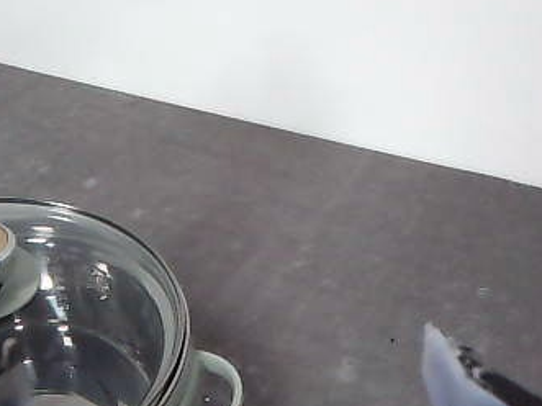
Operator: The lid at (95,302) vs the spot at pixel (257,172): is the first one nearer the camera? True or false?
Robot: true
